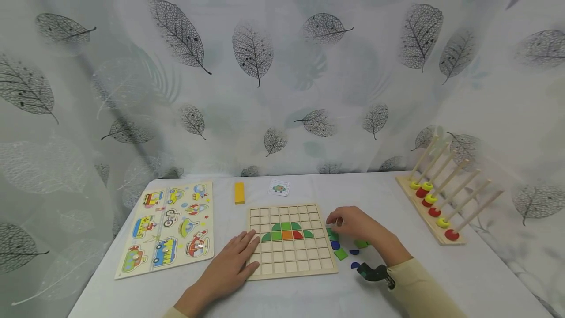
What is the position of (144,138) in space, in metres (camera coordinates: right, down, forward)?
(-0.427, -0.070, 0.654)

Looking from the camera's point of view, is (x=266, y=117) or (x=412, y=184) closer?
(x=266, y=117)

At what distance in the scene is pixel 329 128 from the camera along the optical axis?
26.04 inches

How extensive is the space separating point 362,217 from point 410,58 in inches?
18.08

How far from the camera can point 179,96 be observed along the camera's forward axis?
58.8 centimetres

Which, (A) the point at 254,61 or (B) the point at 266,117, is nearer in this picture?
(A) the point at 254,61

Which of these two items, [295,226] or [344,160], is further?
[344,160]

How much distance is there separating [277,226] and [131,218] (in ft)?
1.43

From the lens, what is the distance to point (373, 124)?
672 mm

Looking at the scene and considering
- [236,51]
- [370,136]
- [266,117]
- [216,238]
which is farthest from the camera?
[370,136]

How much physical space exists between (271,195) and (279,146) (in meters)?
0.18

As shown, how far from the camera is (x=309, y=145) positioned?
704 mm

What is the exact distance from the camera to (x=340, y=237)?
1.865 ft

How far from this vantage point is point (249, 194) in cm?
69.1

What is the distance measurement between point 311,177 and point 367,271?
385mm

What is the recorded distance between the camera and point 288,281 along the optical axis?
48.5 cm

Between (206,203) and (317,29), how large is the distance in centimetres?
61.4

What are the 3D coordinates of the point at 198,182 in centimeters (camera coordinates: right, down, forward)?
(-28.9, 9.3, 73.5)

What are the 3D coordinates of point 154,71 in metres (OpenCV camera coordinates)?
(-0.329, -0.251, 0.543)

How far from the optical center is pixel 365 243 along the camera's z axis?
1.803 feet

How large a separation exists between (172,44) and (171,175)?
47.2 cm

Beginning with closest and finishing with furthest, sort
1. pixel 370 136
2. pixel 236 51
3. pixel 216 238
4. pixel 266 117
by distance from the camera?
pixel 236 51, pixel 216 238, pixel 266 117, pixel 370 136

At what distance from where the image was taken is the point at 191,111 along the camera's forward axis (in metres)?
0.62
